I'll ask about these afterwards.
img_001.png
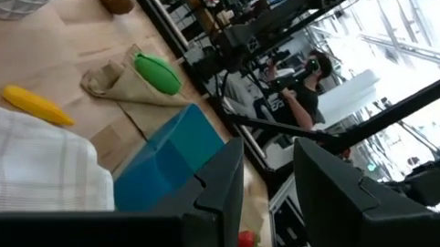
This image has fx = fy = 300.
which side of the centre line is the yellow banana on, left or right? left
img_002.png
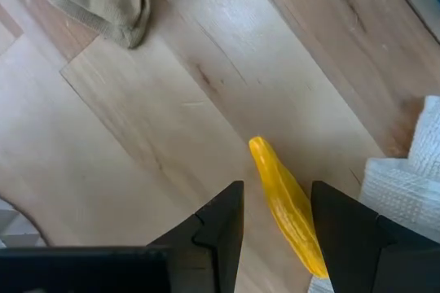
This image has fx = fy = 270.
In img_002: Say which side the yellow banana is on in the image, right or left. right
